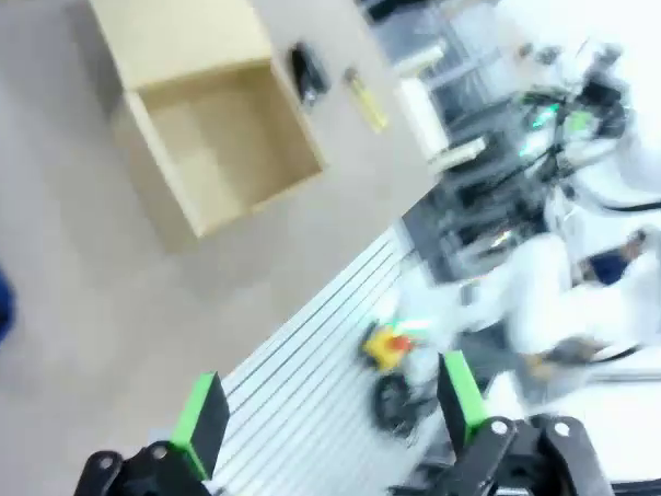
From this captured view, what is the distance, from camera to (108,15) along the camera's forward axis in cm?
34.9

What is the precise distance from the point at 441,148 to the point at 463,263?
133.8 centimetres

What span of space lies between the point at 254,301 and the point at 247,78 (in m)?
0.334

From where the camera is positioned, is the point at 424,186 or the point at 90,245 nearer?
the point at 90,245

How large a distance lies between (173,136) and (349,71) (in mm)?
462

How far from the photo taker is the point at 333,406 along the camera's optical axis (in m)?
0.779

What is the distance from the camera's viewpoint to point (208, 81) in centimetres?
48.2

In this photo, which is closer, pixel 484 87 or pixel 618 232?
pixel 618 232

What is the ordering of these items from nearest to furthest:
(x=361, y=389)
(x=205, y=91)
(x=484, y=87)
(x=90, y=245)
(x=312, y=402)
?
1. (x=90, y=245)
2. (x=205, y=91)
3. (x=312, y=402)
4. (x=361, y=389)
5. (x=484, y=87)

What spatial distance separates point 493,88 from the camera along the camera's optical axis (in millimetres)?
3317

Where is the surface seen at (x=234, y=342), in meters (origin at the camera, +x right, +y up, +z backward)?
(-0.127, -0.125, -0.508)

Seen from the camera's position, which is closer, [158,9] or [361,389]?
[158,9]

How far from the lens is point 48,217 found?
36.1cm

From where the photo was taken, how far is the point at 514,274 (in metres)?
0.810

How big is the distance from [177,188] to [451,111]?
3129 mm

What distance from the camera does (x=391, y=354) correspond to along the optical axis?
83.5cm

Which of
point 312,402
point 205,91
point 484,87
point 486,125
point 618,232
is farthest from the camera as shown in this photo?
point 484,87

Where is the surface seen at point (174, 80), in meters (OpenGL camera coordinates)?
(-0.182, 0.198, -0.415)

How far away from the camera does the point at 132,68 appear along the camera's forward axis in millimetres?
370

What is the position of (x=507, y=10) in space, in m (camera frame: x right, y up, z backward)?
(1.570, 2.114, -2.840)

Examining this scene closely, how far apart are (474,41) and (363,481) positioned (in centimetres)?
354.8

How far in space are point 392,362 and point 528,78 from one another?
233.6cm

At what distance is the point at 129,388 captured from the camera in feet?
1.285
